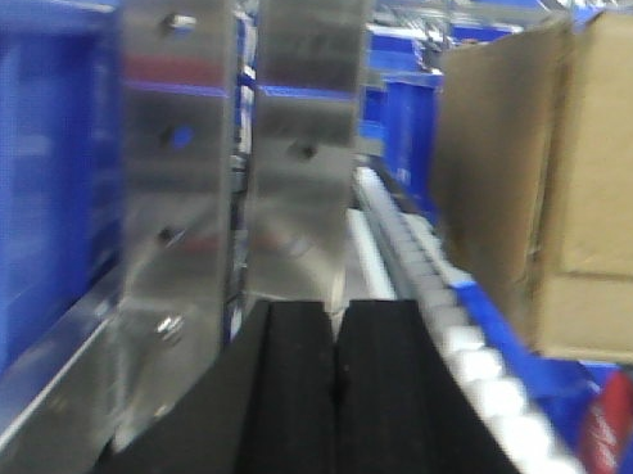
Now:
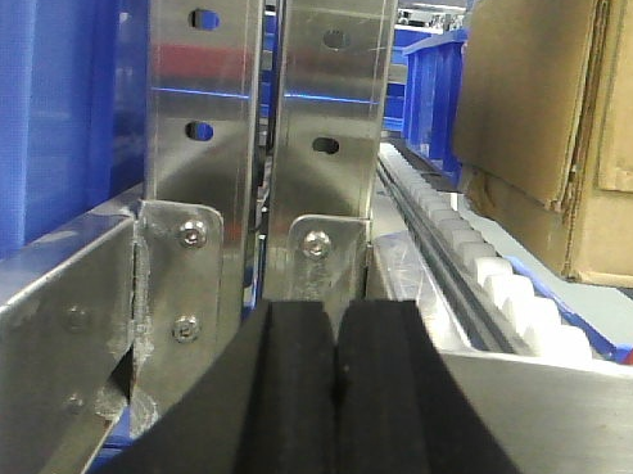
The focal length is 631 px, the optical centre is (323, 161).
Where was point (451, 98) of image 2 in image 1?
[427, 135]
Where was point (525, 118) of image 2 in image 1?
[493, 186]
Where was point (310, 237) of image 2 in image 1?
hidden
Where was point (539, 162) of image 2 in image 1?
[506, 234]
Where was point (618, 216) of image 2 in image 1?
[578, 295]
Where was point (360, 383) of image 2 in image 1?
on the gripper
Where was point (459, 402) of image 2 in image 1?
on the gripper
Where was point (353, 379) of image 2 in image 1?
on the gripper
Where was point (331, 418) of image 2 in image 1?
on the gripper
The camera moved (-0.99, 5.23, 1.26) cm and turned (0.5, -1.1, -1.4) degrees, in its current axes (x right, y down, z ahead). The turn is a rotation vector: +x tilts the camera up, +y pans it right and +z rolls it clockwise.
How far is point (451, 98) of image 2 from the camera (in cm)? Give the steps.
Same point in image 1: (427, 135)
Lens distortion: small
Corrected for the turn = (427, 135) rotated by (-0.5, 1.1, 1.4) degrees = (440, 143)
Shift in y = 143 - 98 = 45 px
Pixels from centre = 143 - 161 = -18 px
Depth = (focal length × move down - pixels from centre × move ahead) / shift = (631 × 5.23 - (-18) × 1.26) / 45 = (3300.13 - (-22.68)) / 45 = 3322.81 / 45 = 73.8 cm
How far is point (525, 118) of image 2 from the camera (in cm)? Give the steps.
Same point in image 1: (493, 186)
Lens distortion: small
Corrected for the turn = (493, 186) rotated by (-0.5, 1.1, 1.4) degrees = (505, 196)
Shift in y = 196 - 118 = 78 px
Pixels from centre = 196 - 161 = 35 px
Depth = (focal length × move down - pixels from centre × move ahead) / shift = (631 × 5.23 - 35 × 1.26) / 78 = (3300.13 - 44.1) / 78 = 3256.03 / 78 = 41.7 cm
